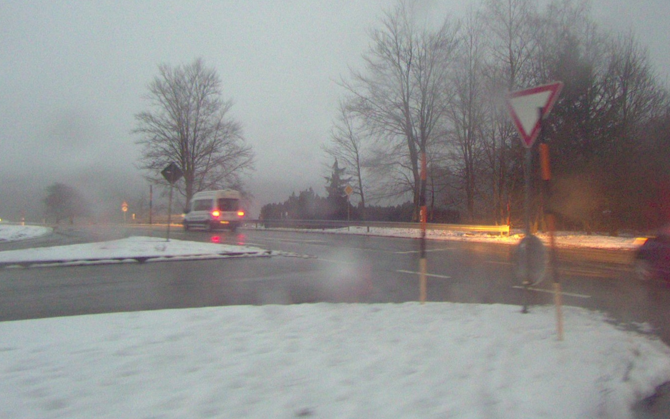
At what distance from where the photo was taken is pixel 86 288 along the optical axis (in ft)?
25.6

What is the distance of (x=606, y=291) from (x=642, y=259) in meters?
2.05

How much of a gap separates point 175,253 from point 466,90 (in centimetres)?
903

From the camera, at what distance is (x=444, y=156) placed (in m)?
30.1

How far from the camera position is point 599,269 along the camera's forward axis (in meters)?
11.6

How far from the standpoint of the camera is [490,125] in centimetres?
638

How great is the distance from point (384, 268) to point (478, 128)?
542 centimetres

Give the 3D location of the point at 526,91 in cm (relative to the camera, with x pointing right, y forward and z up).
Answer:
(239, 612, 142)

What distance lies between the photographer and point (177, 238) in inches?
610

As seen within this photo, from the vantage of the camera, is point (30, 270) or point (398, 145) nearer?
point (30, 270)

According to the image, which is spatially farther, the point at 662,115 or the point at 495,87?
the point at 662,115

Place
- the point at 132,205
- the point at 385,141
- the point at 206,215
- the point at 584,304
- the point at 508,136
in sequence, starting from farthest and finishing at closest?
1. the point at 132,205
2. the point at 385,141
3. the point at 206,215
4. the point at 584,304
5. the point at 508,136

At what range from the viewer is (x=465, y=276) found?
33.5 feet

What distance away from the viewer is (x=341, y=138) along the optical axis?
121 ft

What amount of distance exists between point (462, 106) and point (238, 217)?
2640cm

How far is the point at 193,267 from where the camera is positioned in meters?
10.6

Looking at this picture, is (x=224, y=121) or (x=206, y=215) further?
(x=224, y=121)

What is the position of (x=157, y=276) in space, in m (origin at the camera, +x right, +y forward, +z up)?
(-3.23, 8.86, -1.18)

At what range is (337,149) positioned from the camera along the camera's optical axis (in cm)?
3538

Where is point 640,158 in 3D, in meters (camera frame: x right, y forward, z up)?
(17.23, 27.67, 2.78)

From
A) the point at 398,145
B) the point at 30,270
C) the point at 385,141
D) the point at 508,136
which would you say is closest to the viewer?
the point at 508,136

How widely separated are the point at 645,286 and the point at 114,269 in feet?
34.8

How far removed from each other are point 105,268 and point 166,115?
35.6m
